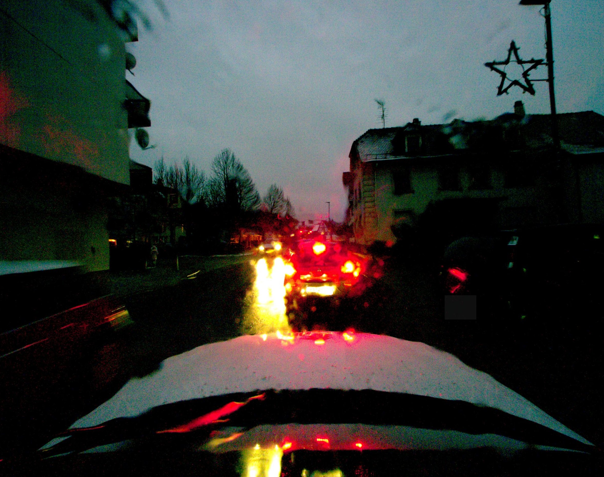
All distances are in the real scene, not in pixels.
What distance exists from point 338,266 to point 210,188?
23.6 meters

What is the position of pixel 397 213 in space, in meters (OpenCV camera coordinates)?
(6.60, -1.68, 16.93)

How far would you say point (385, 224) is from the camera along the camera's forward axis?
16.9m

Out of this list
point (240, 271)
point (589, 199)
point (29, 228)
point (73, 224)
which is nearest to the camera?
point (29, 228)

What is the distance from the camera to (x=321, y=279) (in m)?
5.25

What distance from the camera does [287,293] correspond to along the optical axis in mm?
5232

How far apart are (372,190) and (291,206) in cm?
3557

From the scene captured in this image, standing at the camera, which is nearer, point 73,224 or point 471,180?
point 73,224

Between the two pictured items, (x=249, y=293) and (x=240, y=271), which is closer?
(x=249, y=293)

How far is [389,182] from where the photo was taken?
16855 millimetres

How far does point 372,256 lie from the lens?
49.1 feet

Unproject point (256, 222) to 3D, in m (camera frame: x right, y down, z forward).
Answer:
(-5.65, -1.95, 30.94)

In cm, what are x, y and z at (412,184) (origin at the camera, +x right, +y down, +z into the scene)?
(756, -362, 1665)

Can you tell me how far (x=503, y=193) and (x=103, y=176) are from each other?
70.3ft

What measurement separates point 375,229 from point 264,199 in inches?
1411

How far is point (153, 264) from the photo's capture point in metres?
15.0

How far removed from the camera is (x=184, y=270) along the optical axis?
1309 centimetres

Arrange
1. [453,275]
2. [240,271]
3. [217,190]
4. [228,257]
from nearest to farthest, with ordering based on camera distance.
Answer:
[453,275], [240,271], [228,257], [217,190]

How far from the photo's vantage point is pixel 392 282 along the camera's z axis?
25.5ft

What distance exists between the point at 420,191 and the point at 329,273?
14.1 meters

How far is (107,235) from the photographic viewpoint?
9.59 m

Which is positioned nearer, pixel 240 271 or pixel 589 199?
pixel 240 271

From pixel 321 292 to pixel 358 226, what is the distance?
18.2 meters
